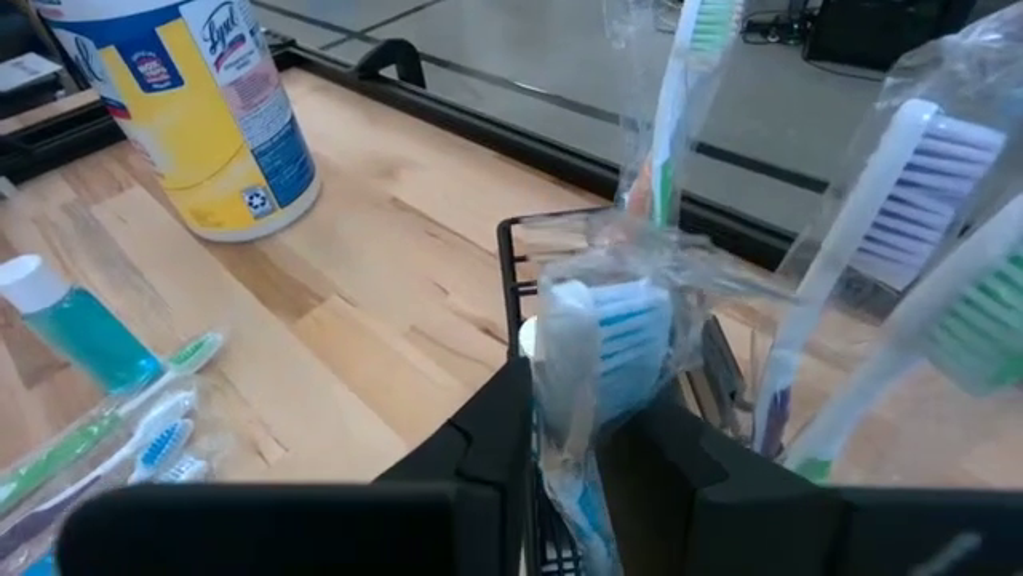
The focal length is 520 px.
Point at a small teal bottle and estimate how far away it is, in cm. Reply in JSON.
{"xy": [66, 314], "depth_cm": 26.3}
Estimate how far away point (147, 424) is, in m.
0.276
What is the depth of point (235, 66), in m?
0.327
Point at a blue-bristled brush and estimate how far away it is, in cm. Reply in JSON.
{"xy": [935, 154], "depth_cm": 8.2}
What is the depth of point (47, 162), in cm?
50.0
